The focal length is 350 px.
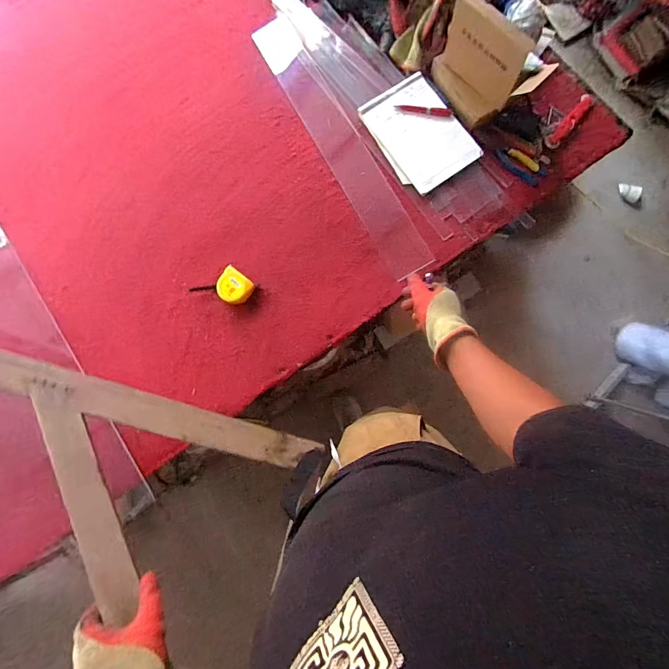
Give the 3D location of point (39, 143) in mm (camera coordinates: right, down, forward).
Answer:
(-703, -457, 862)

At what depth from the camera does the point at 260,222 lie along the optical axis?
80.1 centimetres

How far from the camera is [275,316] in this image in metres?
0.76

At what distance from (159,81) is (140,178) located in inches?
10.90

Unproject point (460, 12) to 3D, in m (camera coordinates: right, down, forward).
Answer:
(0.260, -0.665, 0.696)

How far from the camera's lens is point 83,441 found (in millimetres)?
602

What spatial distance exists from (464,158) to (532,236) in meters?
0.90

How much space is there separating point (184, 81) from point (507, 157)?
82.1cm

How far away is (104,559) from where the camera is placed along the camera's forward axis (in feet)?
1.79

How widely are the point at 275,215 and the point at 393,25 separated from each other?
554mm

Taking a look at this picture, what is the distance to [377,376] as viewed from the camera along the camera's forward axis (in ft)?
5.08

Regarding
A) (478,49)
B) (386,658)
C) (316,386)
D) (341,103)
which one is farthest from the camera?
(316,386)

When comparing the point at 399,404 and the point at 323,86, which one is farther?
the point at 399,404

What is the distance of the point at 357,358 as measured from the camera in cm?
153.2

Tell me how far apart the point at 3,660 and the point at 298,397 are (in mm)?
1616

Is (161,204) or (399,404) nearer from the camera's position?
(161,204)

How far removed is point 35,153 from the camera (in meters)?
0.85

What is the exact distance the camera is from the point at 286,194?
809mm

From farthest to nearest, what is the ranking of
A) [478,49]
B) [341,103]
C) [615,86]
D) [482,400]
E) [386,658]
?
[615,86], [341,103], [478,49], [482,400], [386,658]

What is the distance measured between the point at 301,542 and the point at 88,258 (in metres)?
0.73

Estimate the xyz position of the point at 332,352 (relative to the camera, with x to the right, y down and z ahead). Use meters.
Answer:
(-0.004, 0.073, 1.413)

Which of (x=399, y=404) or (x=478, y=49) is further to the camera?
(x=399, y=404)

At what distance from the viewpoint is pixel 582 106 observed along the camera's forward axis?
2.655 feet
